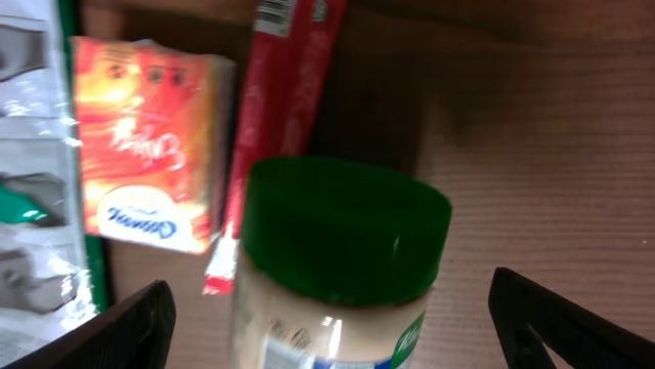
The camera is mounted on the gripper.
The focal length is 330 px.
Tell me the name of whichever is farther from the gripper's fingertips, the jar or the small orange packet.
small orange packet
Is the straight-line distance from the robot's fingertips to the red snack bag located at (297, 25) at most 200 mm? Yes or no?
yes
